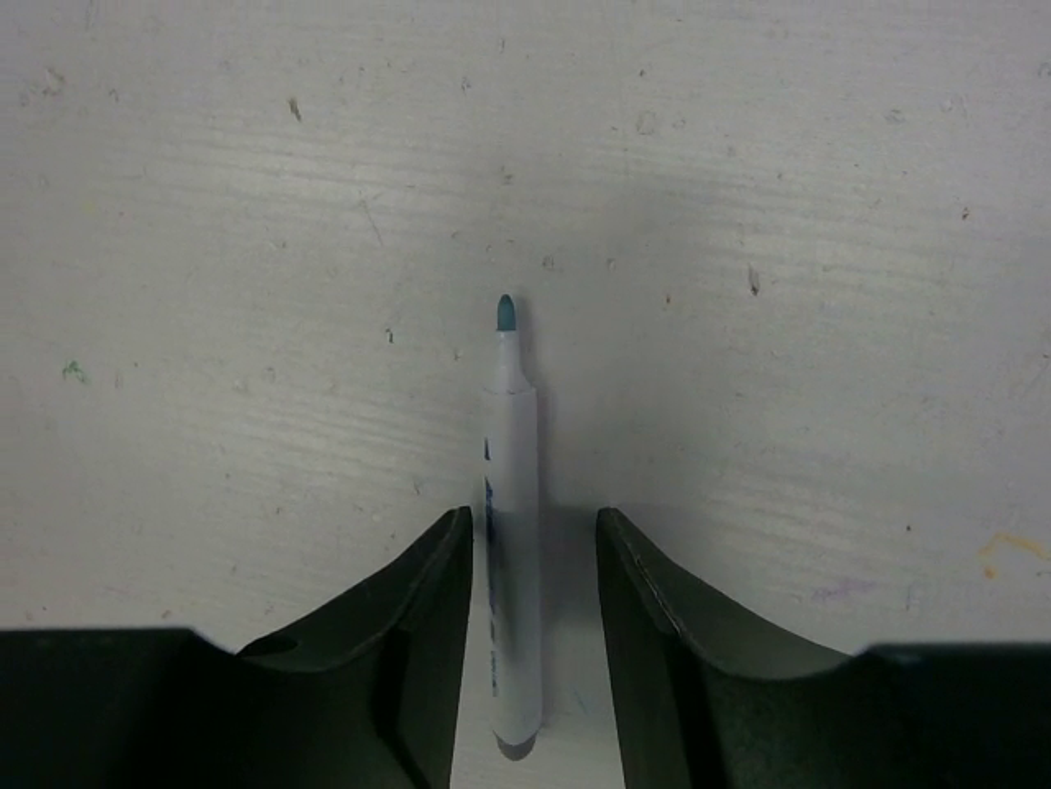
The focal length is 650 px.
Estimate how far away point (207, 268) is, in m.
0.151
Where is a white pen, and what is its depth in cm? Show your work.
Position in the image: (513, 485)
Edge pixels: (487, 527), (537, 526)
Span in pixels = sqrt((537 - 487)**2 + (527 - 526)**2) = 50 px
Physical span ~ 1.2 cm
Distance from the camera = focal length * physical span / span in pixels = 650 * 1.2 / 50 = 15.6 cm
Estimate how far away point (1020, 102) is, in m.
0.122
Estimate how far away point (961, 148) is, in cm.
12.5
